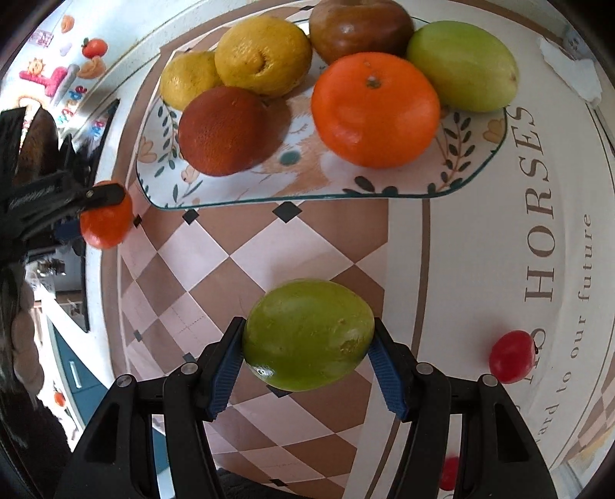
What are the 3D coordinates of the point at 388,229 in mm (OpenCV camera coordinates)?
(46, -18, 127)

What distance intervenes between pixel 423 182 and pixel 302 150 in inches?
2.91

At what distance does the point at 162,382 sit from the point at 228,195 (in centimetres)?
10.3

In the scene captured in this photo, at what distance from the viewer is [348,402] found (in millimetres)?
133

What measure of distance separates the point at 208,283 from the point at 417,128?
16.1cm

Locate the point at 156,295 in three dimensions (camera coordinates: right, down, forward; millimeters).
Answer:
(-135, 31, 183)

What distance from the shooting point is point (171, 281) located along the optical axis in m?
0.176

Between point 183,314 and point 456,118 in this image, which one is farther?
point 183,314

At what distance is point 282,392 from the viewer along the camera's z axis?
14.6 cm

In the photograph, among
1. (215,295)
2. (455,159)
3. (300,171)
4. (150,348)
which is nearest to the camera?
(455,159)

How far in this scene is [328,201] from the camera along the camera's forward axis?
0.451 feet

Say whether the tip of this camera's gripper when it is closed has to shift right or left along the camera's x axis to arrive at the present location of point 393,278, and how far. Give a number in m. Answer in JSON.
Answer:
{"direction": "right", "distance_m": 0.048}

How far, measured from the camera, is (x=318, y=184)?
0.115 m

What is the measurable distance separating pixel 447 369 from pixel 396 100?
0.477 ft

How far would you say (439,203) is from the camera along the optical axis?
0.118 m

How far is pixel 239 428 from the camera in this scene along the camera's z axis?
0.159 metres

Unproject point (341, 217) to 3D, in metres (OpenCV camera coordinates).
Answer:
(0.021, -0.025, 0.135)

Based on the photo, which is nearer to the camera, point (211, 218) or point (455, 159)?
point (455, 159)

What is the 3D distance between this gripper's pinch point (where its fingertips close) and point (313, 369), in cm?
4.7

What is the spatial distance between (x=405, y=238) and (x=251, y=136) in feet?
0.331

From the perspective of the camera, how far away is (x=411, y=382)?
0.064 metres

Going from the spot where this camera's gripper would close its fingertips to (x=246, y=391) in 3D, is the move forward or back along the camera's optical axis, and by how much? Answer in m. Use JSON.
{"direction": "forward", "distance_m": 0.026}

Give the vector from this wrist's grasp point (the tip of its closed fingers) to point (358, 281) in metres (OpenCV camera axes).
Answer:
(0.029, -0.025, 0.003)

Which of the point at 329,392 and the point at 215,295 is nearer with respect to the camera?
the point at 329,392

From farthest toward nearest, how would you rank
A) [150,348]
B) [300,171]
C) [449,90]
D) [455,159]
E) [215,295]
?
[150,348], [215,295], [300,171], [455,159], [449,90]

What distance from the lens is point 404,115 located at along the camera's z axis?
75 mm

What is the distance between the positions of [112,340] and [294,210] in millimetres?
290
